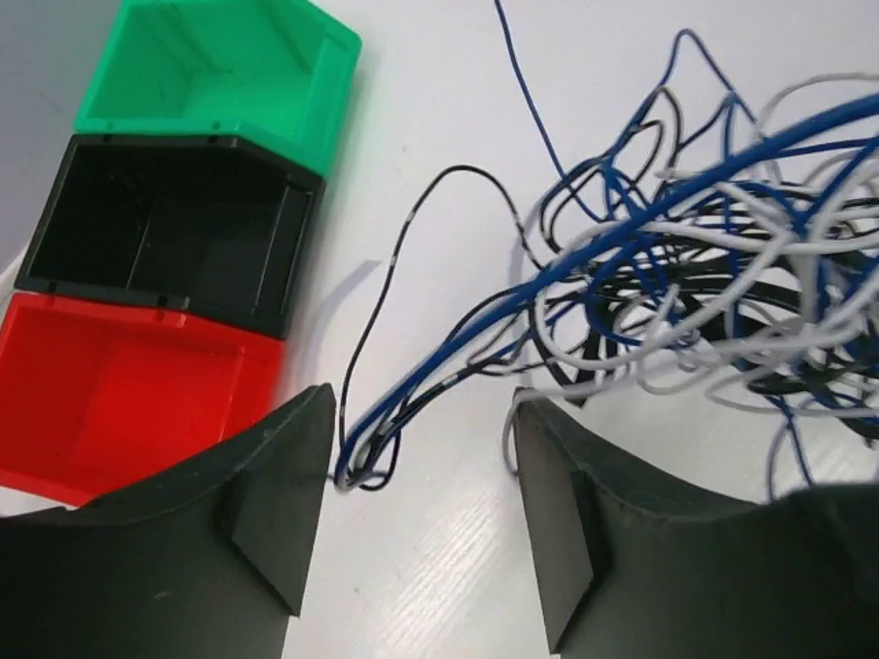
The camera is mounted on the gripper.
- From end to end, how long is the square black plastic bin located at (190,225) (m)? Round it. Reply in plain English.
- I'd guess 0.18 meters.
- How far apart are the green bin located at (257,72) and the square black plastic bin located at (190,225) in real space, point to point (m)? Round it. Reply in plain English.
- Roughly 0.14 meters in a straight line.
